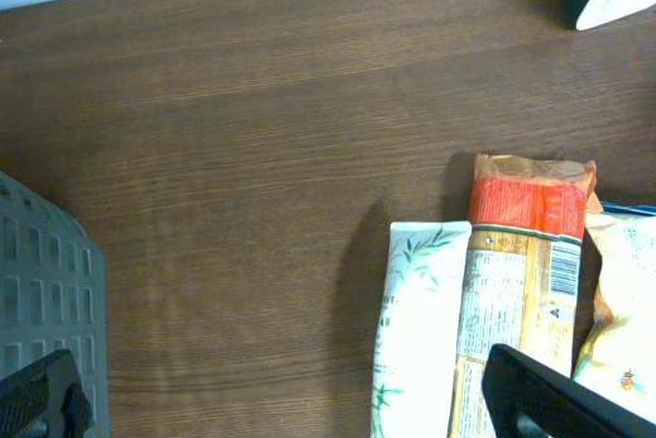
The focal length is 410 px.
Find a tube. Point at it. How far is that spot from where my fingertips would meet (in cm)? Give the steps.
Where the fingertips would meet: pixel (280, 370), depth ≈ 9.5 cm
Tube: pixel (416, 337), depth ≈ 29.6 cm
Ahead = object depth − fingertip depth = 29.6 − 9.5 = 20.1 cm
Right of the fingertips ≈ 9.6 cm
Down from the fingertips ≈ 4.7 cm
Total distance = √(ahead² + right² + down²) = √(20.1² + 9.6² + 4.7²) = 22.8 cm
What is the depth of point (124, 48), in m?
0.431
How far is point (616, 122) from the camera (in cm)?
35.6
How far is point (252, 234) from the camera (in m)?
0.370
